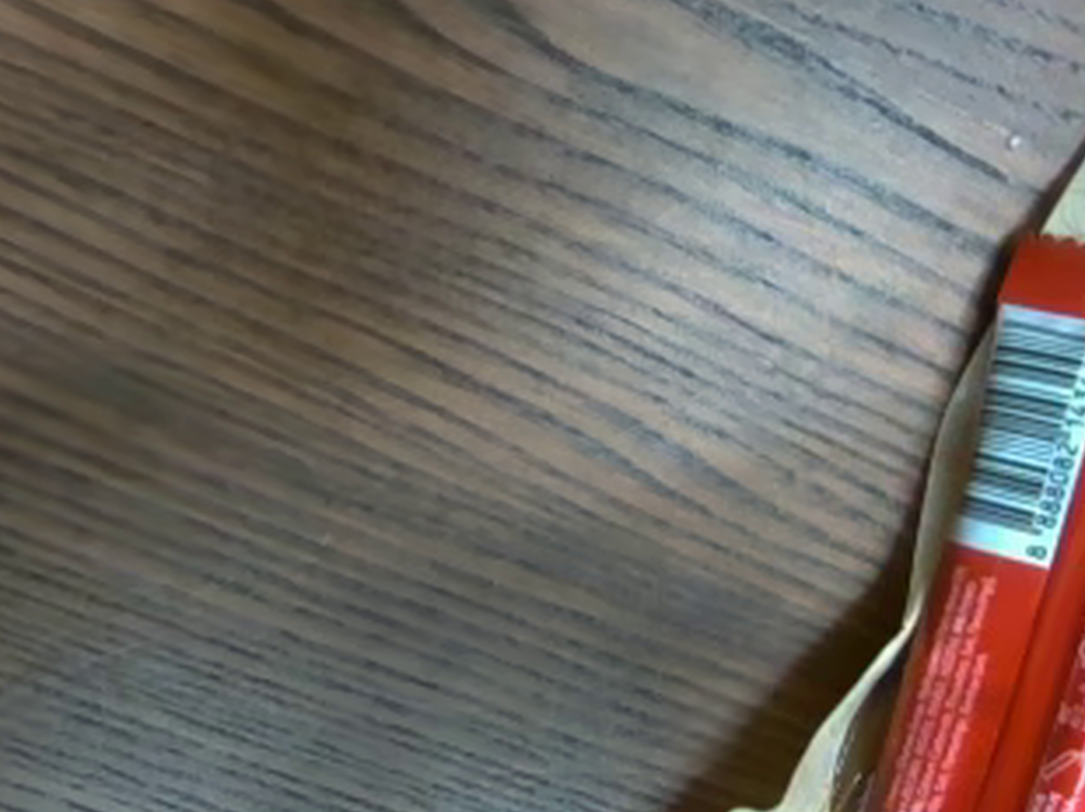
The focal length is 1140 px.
If the barcode swapped spots with whatever lies at the centre of the frame, would the centre item head right or left? Right.
Of left or right, which half of the picture contains the barcode? Right.
